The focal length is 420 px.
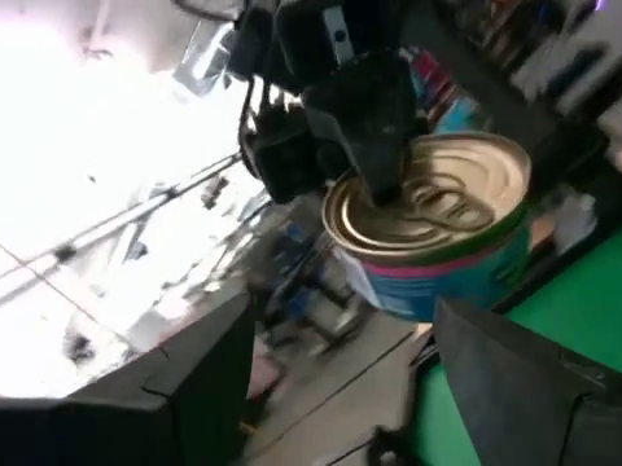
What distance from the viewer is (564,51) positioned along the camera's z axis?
36.18 inches

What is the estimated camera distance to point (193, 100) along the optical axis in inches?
157.16

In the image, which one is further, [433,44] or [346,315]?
[346,315]

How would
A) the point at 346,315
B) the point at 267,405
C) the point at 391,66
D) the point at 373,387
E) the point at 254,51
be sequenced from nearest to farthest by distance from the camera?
1. the point at 391,66
2. the point at 254,51
3. the point at 373,387
4. the point at 346,315
5. the point at 267,405

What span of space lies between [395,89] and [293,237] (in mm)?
4767

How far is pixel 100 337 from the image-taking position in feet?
15.457

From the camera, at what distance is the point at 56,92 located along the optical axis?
9.441ft

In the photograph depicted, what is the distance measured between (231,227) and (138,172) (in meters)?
1.326

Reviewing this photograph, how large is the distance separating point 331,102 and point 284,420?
15.548 feet

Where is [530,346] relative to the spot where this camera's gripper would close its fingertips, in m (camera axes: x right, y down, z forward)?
(0.030, 0.000, -0.035)

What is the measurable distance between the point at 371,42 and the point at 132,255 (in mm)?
5224

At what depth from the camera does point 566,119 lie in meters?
0.473

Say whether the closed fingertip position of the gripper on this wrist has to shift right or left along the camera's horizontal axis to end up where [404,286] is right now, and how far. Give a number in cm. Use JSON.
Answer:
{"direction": "right", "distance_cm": 2.6}

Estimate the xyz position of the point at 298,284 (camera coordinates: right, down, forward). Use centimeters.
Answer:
(-14.6, 60.2, 494.4)

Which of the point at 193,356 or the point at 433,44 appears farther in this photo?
the point at 433,44

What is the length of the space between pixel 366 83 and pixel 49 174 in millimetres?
3613

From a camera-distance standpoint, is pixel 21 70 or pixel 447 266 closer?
pixel 447 266

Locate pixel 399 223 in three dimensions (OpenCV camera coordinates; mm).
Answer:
(36, -4, 169)

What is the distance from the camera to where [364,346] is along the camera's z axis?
397.3cm

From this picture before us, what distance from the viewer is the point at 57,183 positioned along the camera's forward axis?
3279 mm

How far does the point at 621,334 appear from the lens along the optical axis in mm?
379

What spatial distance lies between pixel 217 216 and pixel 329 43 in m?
4.807

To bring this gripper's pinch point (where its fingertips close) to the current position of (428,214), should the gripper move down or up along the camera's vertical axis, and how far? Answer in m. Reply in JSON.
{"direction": "up", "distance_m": 0.028}

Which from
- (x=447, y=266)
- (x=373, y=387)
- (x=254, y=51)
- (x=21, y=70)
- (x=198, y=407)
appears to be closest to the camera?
(x=198, y=407)

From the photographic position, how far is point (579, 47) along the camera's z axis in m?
0.836

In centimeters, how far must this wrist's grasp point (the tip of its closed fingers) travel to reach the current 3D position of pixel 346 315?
482.5

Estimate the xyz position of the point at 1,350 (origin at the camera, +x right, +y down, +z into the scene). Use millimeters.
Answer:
(-3006, 1140, 4006)
